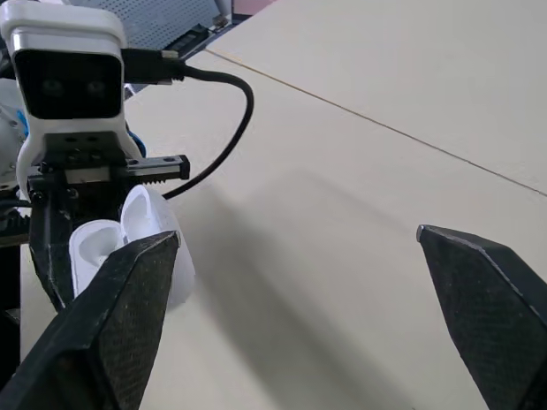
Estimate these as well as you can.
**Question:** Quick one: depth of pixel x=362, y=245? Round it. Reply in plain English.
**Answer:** Pixel x=362, y=245 appears at a camera distance of 26cm.

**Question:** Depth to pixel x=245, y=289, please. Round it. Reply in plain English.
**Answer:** Pixel x=245, y=289 has a depth from the camera of 28cm.

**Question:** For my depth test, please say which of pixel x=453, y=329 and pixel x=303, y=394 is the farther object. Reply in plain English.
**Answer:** Between pixel x=303, y=394 and pixel x=453, y=329, the one that lies farther from the camera is pixel x=303, y=394.

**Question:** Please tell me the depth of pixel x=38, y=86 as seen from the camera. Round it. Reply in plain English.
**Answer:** The distance between the camera and pixel x=38, y=86 comes out to 14cm.

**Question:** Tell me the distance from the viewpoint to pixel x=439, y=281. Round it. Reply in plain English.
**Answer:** The distance between the lens and pixel x=439, y=281 is 9cm.

